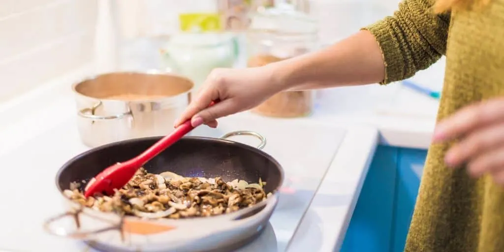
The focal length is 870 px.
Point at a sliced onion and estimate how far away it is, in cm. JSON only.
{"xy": [154, 214], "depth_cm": 99.8}
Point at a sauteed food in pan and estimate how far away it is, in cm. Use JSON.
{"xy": [173, 195], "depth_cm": 105.1}
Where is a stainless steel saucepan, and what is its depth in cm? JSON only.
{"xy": [129, 105], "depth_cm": 122.7}
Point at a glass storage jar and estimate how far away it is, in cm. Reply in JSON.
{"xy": [278, 47], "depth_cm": 146.5}
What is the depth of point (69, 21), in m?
1.565
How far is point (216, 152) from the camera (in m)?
1.135
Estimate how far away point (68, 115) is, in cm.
142.5
